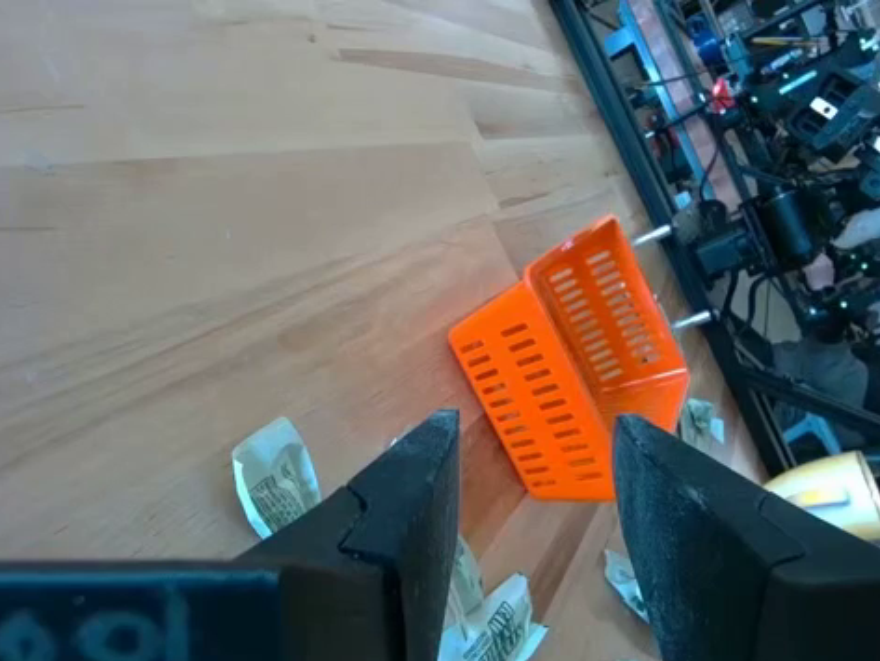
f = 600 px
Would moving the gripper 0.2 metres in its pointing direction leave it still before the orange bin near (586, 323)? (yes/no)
Yes.
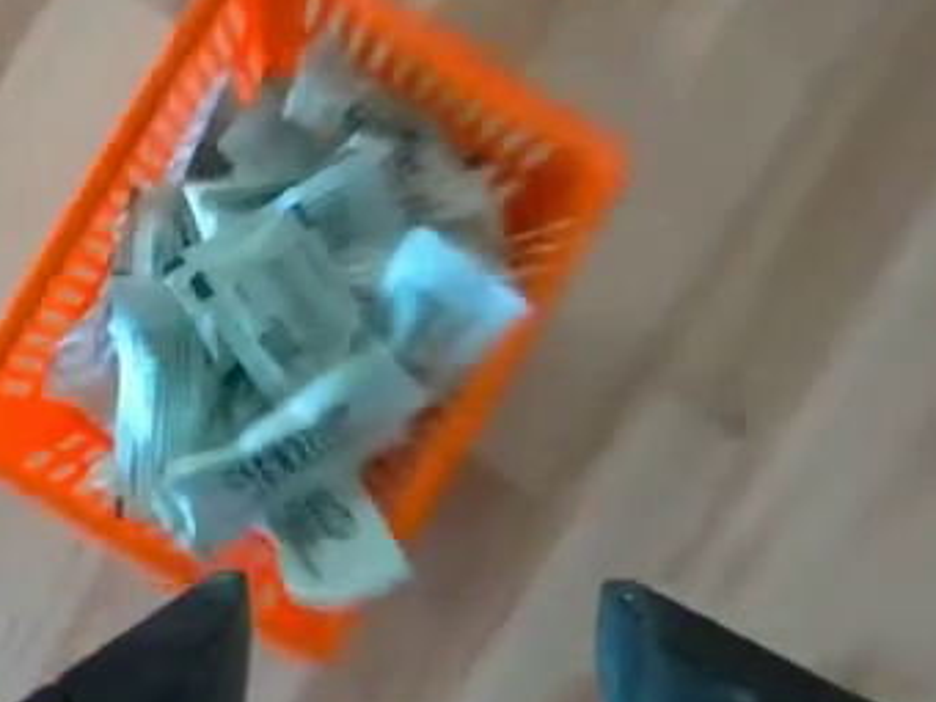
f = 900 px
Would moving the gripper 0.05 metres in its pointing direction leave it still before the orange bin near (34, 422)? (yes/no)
Yes.
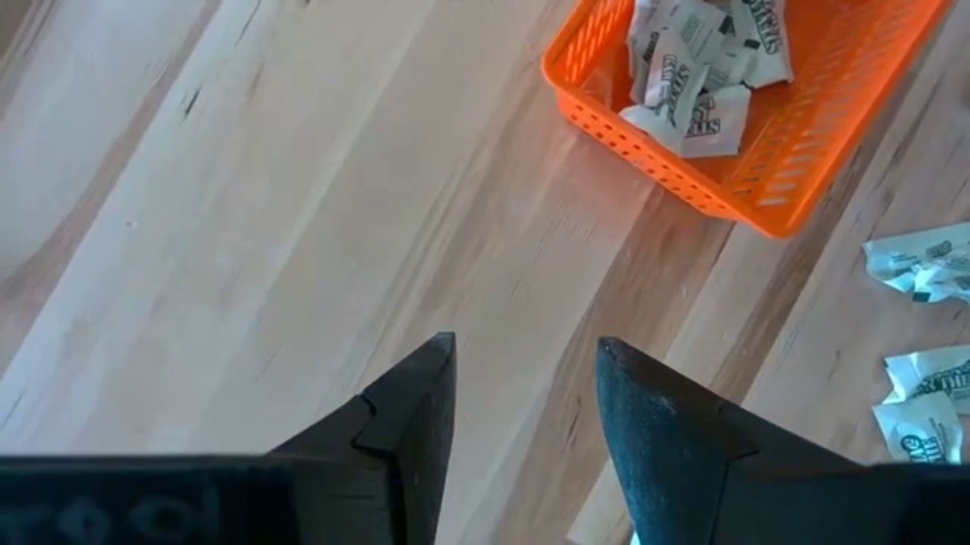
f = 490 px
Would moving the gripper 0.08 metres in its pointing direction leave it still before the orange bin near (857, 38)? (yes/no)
Yes.
